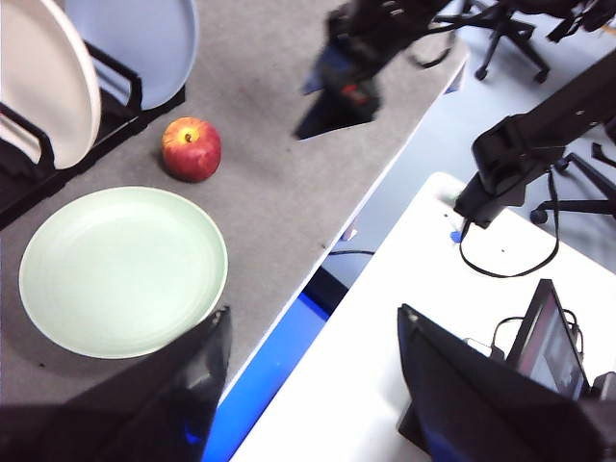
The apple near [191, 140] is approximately 6.8 centimetres in width.
